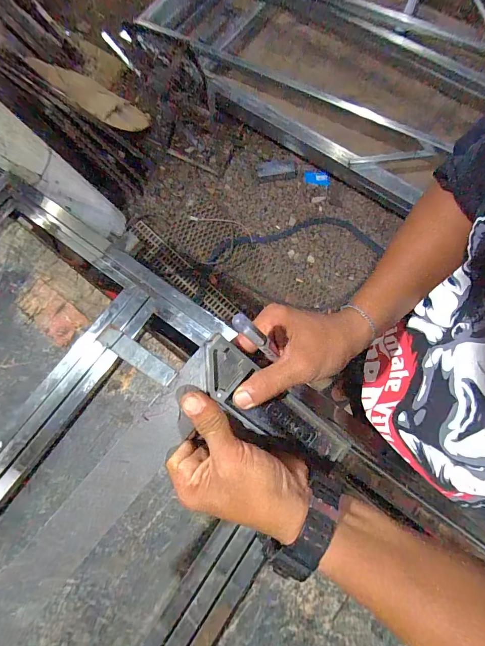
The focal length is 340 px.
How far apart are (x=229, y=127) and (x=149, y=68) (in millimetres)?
457

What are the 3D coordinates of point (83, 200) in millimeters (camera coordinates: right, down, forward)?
(-584, -462, 1295)

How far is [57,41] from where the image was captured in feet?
5.321

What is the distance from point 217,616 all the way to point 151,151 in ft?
5.515

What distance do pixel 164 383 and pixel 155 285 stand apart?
39.2 cm

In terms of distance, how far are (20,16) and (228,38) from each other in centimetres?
98.1

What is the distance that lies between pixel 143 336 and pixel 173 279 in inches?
34.54

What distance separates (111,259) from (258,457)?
51.6 centimetres

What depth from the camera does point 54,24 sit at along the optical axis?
5.267 ft

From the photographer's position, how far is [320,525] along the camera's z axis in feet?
0.856

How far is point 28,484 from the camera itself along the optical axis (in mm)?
636

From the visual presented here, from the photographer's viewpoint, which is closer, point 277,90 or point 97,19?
point 277,90

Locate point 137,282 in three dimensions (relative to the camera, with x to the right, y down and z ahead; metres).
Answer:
(-0.191, -0.080, 0.651)

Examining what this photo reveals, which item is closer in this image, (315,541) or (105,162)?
(315,541)

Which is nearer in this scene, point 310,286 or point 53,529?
point 53,529

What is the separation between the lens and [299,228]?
1553mm

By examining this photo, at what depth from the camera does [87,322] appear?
2.286 feet

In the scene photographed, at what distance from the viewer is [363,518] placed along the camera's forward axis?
0.286 meters

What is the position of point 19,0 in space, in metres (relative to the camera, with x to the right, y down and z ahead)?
(-0.925, -1.357, 1.412)

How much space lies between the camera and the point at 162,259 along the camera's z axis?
1531mm

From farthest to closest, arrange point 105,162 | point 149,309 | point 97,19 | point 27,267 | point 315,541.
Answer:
point 97,19, point 105,162, point 27,267, point 149,309, point 315,541

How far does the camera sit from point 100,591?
0.596 m

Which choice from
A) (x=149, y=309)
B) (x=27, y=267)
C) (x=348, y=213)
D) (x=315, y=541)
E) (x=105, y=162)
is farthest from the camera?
(x=348, y=213)
